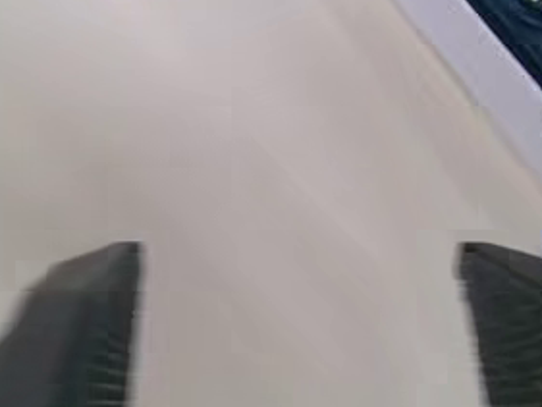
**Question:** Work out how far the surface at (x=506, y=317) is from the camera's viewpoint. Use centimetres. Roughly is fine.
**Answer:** 9 cm

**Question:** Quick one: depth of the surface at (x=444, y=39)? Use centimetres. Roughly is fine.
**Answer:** 22 cm

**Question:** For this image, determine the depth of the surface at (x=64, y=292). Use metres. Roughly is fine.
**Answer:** 0.08 m

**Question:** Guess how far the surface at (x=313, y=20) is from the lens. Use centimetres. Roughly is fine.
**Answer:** 22 cm

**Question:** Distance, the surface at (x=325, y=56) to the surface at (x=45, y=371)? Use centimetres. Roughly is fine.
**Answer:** 17 cm

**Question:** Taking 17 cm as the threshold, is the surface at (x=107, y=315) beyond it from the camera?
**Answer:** no

